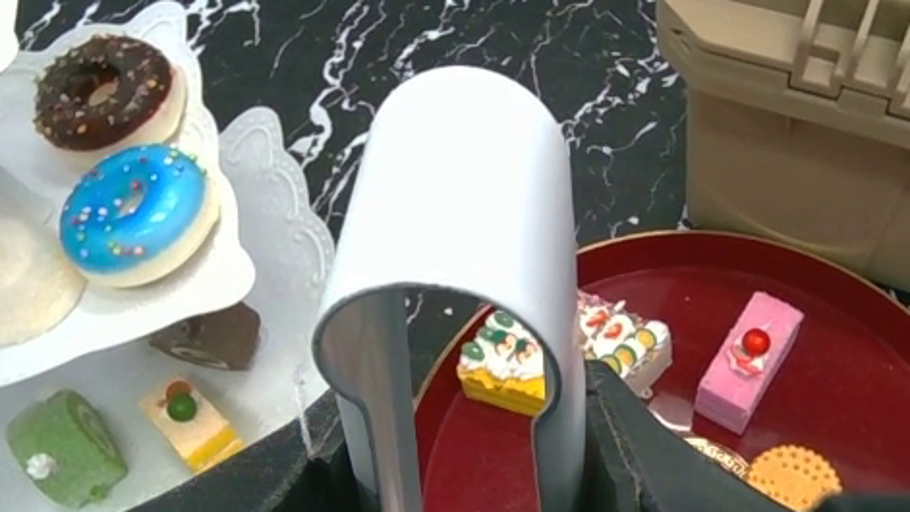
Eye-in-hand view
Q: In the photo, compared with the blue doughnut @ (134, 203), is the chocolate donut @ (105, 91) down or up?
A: up
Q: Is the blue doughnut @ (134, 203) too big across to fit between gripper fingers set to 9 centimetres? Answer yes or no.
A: no
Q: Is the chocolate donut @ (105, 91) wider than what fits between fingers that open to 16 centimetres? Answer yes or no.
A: no
